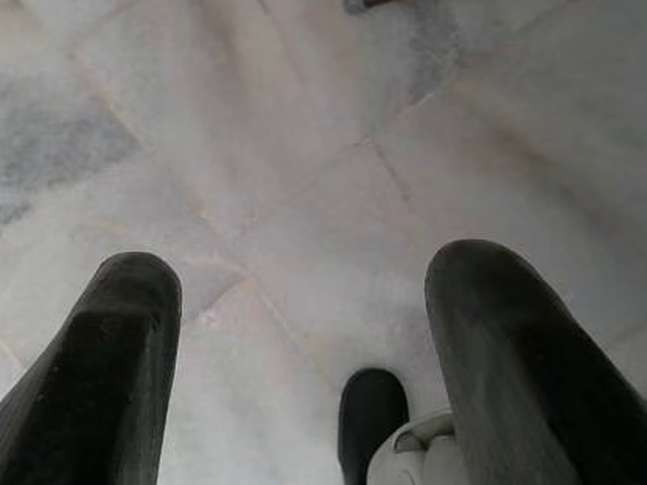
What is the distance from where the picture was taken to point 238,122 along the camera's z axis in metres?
0.66

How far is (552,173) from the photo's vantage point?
26.50 inches

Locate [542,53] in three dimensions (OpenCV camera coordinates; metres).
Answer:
(0.226, -0.197, 0.682)

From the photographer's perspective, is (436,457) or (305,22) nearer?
(436,457)

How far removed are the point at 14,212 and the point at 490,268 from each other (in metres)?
0.65

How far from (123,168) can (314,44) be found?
0.24m

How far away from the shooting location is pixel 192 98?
25.85 inches

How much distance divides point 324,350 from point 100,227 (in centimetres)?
26.3

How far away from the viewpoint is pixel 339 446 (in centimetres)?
63.1

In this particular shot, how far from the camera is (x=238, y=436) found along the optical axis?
0.64m

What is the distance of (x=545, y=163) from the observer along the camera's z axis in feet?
2.21

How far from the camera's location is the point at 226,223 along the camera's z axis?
0.65m

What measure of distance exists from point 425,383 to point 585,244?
0.22 m

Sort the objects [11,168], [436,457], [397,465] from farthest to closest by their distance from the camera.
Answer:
[11,168] → [397,465] → [436,457]

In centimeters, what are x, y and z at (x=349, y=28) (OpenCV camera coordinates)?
(2.6, -22.5, 67.2)

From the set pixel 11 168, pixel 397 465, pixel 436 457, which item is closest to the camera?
pixel 436 457

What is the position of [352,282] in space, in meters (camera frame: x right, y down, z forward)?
(0.028, 0.041, 0.653)

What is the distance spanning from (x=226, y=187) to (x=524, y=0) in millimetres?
370

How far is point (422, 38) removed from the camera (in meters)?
0.68

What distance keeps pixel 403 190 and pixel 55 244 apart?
36.5 centimetres

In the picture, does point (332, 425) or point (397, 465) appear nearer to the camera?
point (397, 465)

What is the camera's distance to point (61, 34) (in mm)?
653

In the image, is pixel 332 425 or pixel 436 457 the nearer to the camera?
pixel 436 457
